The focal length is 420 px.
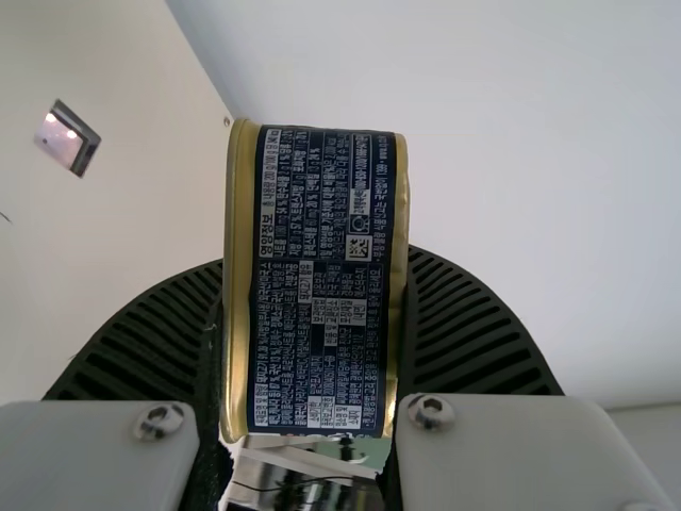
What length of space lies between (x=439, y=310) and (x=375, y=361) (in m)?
0.02

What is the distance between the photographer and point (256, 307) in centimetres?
10.4

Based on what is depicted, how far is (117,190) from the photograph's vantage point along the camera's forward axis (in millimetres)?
492

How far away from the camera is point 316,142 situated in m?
0.10

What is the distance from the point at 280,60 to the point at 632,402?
1451mm

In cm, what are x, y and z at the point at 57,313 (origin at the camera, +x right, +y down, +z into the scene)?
(-30.2, 6.9, 43.9)

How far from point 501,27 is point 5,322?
24.66 inches

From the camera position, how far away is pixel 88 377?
3.15 inches

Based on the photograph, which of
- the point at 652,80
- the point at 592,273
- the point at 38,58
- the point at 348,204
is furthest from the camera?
the point at 592,273

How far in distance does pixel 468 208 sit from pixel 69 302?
2.141ft

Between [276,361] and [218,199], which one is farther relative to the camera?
[218,199]

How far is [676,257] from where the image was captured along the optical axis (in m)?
0.79

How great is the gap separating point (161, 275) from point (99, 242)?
4.86 inches

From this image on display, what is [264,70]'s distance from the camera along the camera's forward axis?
25.06 inches

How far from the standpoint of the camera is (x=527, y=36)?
0.51 metres

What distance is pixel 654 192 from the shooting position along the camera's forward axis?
2.255 feet

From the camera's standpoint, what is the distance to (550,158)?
669 millimetres

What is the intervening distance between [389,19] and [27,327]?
53.5cm

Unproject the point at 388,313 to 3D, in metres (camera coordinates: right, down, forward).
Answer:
(0.012, 0.016, 0.106)

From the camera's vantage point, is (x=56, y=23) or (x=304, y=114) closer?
(x=56, y=23)

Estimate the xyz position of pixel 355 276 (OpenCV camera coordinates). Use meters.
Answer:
(0.004, 0.007, 0.105)

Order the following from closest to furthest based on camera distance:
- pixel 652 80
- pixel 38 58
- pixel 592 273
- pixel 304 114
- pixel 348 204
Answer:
pixel 348 204, pixel 38 58, pixel 652 80, pixel 304 114, pixel 592 273

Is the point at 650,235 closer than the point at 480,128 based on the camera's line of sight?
No
